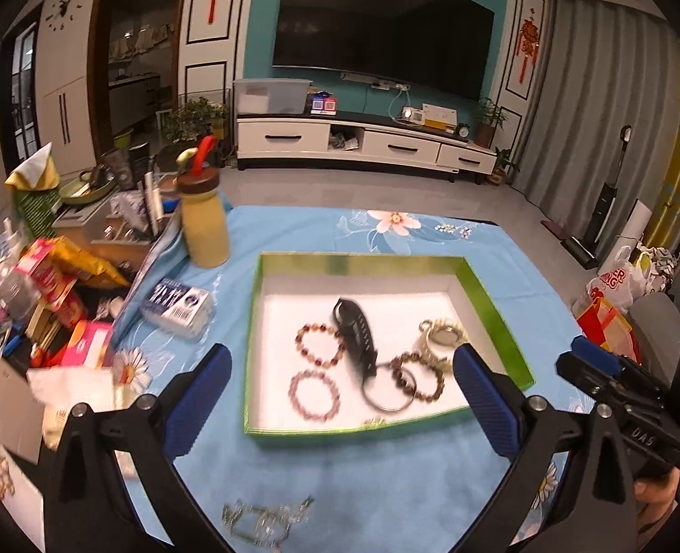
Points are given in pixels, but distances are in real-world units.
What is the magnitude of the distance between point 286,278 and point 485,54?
2.491m

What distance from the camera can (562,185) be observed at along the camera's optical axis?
1.724 m

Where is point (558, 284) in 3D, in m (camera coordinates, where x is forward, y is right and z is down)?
(1.229, 1.287, 0.060)

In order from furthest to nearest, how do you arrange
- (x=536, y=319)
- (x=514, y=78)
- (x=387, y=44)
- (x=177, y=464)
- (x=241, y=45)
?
(x=514, y=78) → (x=387, y=44) → (x=241, y=45) → (x=536, y=319) → (x=177, y=464)

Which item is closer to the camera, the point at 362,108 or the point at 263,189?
the point at 263,189

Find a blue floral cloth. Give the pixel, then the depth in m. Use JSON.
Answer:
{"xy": [350, 466], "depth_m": 0.214}

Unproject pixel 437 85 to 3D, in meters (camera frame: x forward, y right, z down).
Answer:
(1.661, 0.770, -1.491)

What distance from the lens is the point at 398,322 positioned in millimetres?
352

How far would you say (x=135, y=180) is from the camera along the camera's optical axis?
0.342 metres

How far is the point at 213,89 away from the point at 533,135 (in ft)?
9.391

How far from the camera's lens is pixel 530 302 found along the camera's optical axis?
0.417 metres

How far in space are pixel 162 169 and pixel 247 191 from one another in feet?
2.014

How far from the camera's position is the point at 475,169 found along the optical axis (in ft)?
6.466

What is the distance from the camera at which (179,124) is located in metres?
1.395

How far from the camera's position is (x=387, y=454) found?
226 mm

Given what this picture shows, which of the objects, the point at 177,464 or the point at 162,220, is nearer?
the point at 177,464

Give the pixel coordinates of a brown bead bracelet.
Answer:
[424, 377]

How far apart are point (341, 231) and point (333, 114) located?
148.4cm

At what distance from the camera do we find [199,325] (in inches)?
11.61
